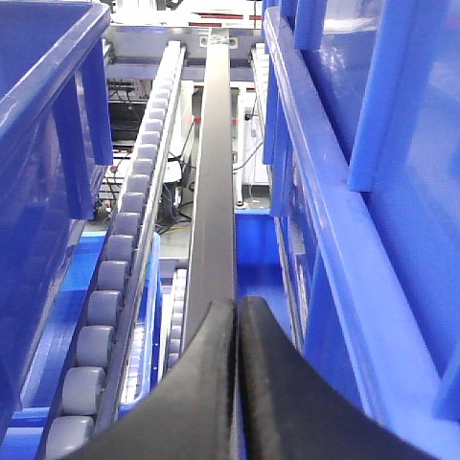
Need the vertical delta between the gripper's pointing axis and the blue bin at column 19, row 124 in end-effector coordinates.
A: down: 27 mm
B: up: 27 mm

B

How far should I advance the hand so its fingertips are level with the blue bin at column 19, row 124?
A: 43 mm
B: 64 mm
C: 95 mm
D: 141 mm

D

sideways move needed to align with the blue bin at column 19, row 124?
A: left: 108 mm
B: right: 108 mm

A

